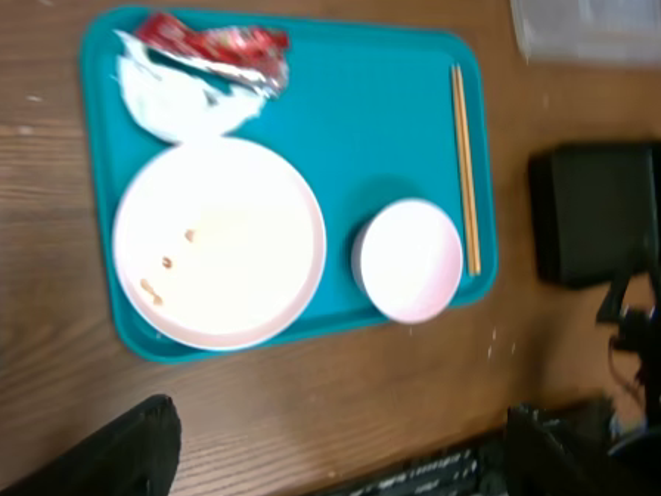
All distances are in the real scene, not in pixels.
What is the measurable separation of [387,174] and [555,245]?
0.232m

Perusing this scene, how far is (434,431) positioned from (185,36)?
475 mm

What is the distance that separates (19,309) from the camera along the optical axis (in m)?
0.381

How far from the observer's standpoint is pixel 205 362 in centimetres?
43.9

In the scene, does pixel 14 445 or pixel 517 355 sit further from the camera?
pixel 517 355

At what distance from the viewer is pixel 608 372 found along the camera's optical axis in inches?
26.19

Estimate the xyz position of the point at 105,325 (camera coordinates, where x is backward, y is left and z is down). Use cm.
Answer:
(-40.6, 18.9, 6.5)

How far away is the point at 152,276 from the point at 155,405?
349 mm

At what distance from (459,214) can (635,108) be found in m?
0.370

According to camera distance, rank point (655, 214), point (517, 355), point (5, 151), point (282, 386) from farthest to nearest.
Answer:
point (655, 214) > point (517, 355) > point (282, 386) > point (5, 151)

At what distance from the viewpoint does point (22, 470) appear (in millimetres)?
381

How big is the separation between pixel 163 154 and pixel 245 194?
0.259 feet

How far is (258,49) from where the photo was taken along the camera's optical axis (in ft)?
1.442

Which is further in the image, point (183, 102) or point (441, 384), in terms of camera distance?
point (441, 384)

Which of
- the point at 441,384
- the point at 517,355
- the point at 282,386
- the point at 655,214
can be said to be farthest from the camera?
the point at 655,214

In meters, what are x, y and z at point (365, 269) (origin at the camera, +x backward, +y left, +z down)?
(-0.455, -0.033, 0.020)

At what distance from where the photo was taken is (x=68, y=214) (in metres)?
0.395

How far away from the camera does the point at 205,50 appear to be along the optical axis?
1.365 ft

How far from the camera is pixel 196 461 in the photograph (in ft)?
1.428

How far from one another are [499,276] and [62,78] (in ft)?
1.627

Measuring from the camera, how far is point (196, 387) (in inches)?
17.17

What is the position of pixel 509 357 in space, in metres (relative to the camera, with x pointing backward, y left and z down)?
(-0.589, -0.223, 0.137)

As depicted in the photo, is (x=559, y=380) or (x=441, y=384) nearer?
(x=441, y=384)
